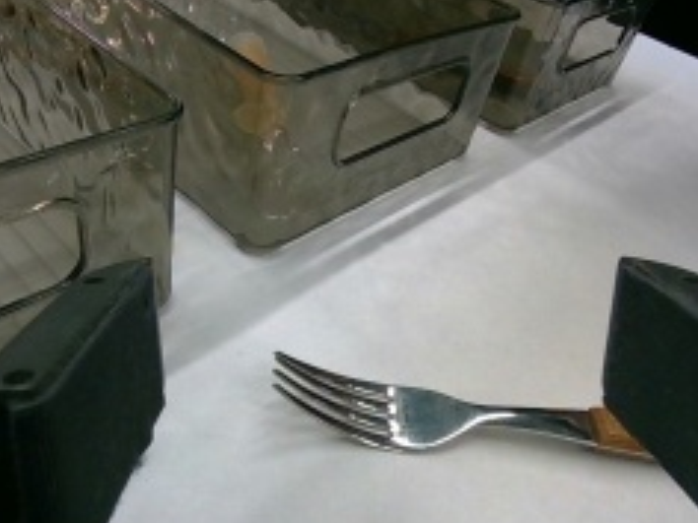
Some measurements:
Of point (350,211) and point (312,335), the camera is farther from point (350,211).
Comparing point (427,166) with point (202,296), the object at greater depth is point (427,166).
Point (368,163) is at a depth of 267 mm.
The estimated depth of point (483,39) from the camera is 276 mm.
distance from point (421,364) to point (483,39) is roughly 145 mm
